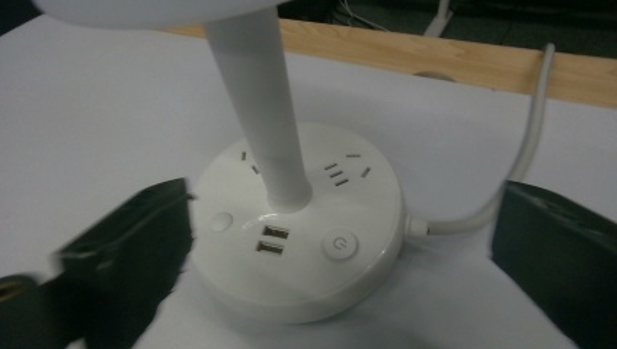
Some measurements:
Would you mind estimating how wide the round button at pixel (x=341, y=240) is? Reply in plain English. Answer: About 0.015 m, judging by the image.
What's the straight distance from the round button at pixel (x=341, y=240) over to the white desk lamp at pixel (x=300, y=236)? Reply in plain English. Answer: Close to 0.020 m.
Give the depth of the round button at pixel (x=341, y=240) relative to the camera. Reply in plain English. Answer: That's 0.147 m.
